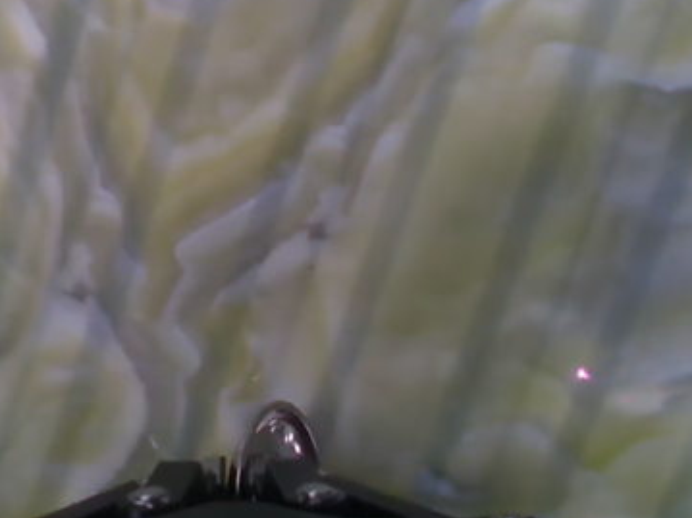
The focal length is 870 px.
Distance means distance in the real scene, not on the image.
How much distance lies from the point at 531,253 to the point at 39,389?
0.169 metres

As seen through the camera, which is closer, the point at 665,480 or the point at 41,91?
the point at 41,91

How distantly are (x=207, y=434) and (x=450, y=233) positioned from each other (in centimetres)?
10.5

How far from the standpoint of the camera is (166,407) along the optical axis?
289 mm

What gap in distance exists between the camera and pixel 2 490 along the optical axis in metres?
0.288

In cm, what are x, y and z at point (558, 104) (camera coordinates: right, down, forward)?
(6.7, -4.9, 28.6)

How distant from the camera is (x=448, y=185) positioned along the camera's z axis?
11.29 inches

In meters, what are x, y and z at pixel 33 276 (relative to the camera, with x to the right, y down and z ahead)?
(-0.103, 0.006, 0.279)

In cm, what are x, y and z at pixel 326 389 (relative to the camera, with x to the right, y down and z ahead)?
(-0.7, 4.4, 29.3)

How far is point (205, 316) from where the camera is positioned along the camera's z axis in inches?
11.26

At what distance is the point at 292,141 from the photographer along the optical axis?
0.281m

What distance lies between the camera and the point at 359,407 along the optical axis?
0.294m

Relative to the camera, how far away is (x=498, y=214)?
28.9 cm

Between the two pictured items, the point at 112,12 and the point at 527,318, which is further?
the point at 527,318

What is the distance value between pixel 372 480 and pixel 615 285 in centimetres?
10.2

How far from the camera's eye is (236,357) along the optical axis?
28.9cm

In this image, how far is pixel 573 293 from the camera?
295mm

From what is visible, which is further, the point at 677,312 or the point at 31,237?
the point at 677,312

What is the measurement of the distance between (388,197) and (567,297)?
0.220ft

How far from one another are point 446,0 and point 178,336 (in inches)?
5.45

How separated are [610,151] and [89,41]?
0.170 metres
